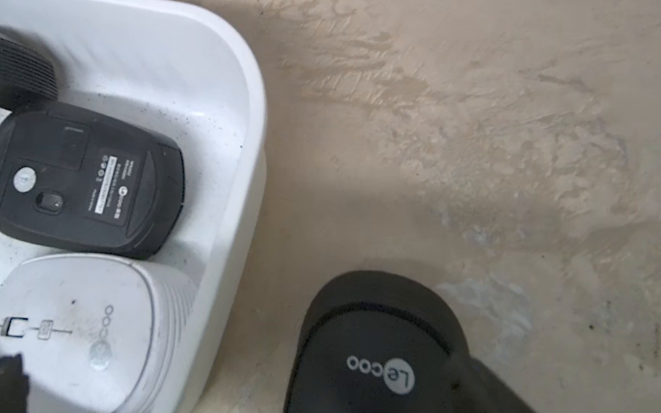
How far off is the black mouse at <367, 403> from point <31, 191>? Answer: 15.6cm
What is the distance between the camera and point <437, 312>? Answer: 18.8cm
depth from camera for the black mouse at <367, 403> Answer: 17.1cm
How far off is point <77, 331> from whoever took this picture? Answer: 17.7cm
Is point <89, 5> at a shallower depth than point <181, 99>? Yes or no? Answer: yes
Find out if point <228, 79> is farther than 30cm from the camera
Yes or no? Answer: no
